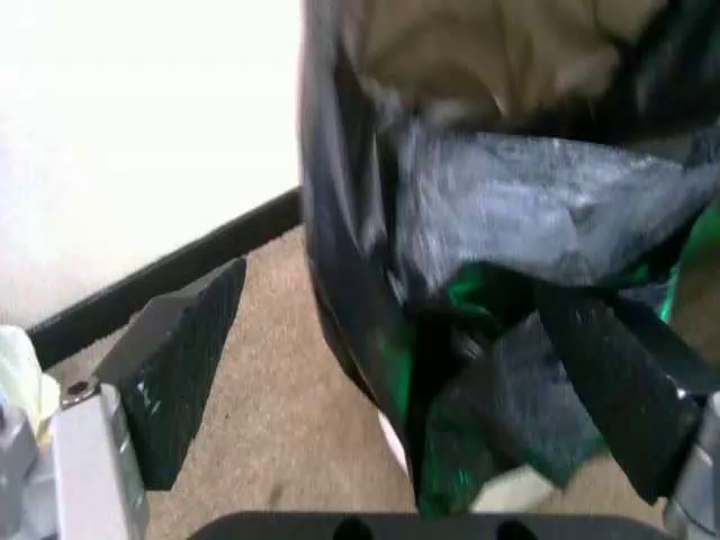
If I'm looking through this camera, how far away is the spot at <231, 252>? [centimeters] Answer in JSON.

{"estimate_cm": 56.9}

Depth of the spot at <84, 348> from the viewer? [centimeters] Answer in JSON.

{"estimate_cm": 50.4}

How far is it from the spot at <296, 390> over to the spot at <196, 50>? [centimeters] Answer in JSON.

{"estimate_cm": 33.6}

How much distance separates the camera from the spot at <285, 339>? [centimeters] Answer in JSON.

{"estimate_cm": 47.9}

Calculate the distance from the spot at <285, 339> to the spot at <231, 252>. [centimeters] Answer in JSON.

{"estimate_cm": 16.3}

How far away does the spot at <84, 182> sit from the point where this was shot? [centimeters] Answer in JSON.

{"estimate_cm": 43.9}

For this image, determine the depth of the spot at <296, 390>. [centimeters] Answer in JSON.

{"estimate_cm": 43.3}

